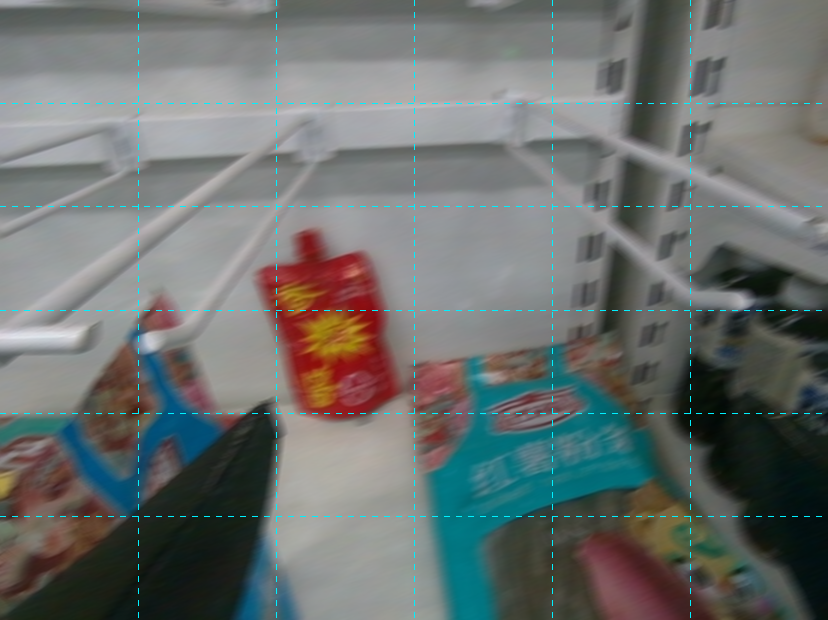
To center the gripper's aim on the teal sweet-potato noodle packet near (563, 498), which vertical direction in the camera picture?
Down.
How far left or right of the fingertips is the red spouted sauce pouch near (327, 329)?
Left 116 mm.
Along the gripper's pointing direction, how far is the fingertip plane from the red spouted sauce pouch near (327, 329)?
Around 330 mm.
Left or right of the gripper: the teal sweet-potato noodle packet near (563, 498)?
Right.
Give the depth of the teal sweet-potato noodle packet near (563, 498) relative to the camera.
Around 374 mm.
